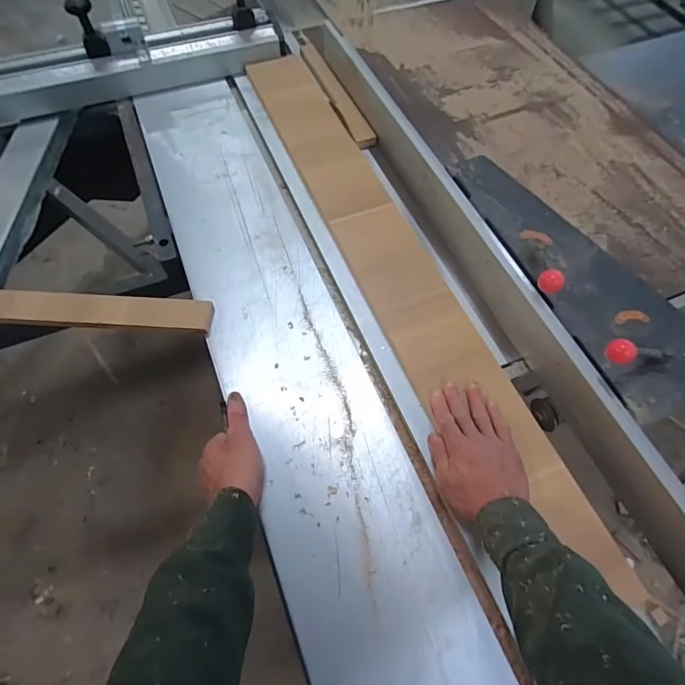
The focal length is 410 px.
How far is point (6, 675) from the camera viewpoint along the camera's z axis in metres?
1.143

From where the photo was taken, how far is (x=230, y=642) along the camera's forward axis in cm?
34.9

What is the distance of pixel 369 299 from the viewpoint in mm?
672

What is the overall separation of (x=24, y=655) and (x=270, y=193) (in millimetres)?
1449

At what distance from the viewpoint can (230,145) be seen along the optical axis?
84.4 centimetres

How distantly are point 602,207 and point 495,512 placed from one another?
0.657 metres

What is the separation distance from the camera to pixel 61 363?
1.528 metres

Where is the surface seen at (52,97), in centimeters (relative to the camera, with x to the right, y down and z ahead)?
(-63.6, -53.7, 89.7)

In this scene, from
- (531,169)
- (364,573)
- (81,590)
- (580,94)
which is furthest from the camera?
(81,590)

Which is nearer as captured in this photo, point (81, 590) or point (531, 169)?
point (531, 169)

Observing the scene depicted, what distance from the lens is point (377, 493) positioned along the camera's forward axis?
0.531 metres

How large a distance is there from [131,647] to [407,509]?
0.321m

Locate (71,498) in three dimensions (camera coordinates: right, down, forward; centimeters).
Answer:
(-88.5, 51.0, 133.9)

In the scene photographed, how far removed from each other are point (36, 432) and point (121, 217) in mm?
963

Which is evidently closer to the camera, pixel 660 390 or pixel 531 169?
pixel 660 390

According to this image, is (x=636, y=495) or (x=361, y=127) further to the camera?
(x=361, y=127)

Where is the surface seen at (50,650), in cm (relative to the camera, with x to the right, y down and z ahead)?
(-83.7, 88.3, 117.4)

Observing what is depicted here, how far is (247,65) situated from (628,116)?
0.881m

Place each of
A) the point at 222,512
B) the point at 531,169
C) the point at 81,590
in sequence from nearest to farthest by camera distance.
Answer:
the point at 222,512 < the point at 531,169 < the point at 81,590

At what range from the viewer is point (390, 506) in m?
0.525

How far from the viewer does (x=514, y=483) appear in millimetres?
487

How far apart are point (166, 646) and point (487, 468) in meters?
0.365

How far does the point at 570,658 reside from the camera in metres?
0.298
